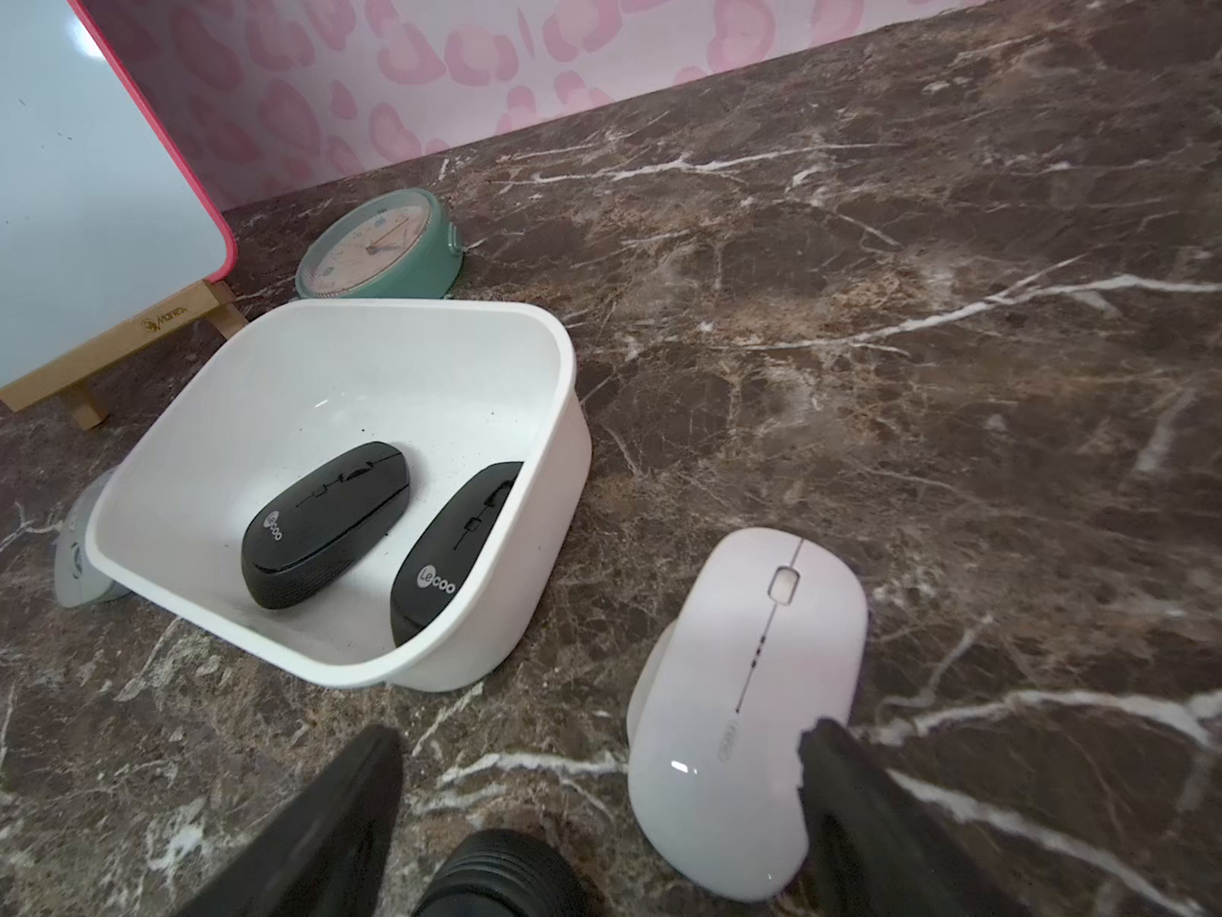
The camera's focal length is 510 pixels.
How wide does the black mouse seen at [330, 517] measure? 5.1 cm
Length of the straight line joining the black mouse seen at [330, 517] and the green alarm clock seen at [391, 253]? 21.1 cm
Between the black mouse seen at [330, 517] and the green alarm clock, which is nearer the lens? The black mouse
